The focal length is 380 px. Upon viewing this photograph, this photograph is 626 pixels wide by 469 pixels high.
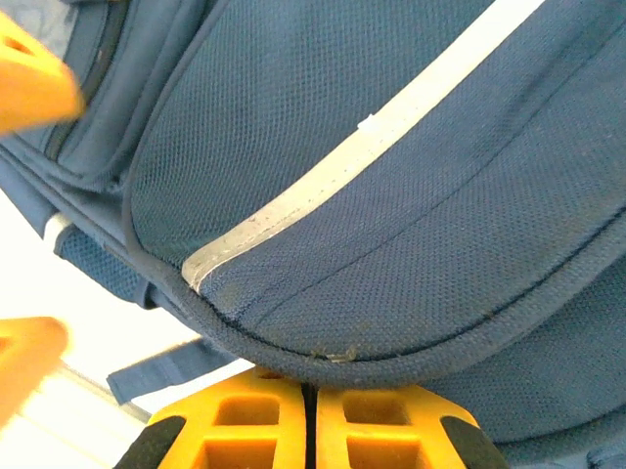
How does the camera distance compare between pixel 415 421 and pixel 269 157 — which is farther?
pixel 269 157

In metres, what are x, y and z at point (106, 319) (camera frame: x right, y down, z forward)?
(-0.155, 0.064, 0.281)

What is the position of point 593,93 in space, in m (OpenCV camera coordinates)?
(0.073, -0.037, 0.100)

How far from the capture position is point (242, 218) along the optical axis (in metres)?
0.14

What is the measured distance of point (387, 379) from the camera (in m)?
0.08

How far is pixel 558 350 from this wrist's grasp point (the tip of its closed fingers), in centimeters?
6.0

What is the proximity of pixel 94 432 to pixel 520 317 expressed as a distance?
339 millimetres

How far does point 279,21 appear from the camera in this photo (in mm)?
138

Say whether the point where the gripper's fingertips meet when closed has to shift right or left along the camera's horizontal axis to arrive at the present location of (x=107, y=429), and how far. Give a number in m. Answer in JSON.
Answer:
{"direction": "left", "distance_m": 0.162}

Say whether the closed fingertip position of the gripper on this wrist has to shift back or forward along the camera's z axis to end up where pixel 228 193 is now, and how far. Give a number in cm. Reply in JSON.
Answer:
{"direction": "forward", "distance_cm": 4.9}

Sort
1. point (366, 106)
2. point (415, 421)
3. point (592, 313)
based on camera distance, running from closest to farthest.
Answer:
point (415, 421) < point (592, 313) < point (366, 106)

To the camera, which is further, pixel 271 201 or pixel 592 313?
pixel 271 201

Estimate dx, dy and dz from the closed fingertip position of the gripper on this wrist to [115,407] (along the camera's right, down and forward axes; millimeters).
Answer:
(-152, 97, 194)

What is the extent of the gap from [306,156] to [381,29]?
49 mm

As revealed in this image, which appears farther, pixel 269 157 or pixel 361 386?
pixel 269 157

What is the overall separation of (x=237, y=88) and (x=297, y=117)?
27 mm

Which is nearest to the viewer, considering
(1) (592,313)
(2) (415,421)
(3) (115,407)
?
(2) (415,421)

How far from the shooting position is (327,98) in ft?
0.44

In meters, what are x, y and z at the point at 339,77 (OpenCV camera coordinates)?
(0.009, -0.054, 0.132)

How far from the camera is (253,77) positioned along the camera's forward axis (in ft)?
0.46

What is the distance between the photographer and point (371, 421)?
73 millimetres

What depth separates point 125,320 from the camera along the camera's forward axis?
277 millimetres

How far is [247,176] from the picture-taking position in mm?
141

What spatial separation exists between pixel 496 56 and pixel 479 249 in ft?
0.22

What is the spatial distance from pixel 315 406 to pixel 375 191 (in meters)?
0.07

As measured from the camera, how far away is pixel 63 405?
0.991 feet

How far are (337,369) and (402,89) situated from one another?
9.6cm
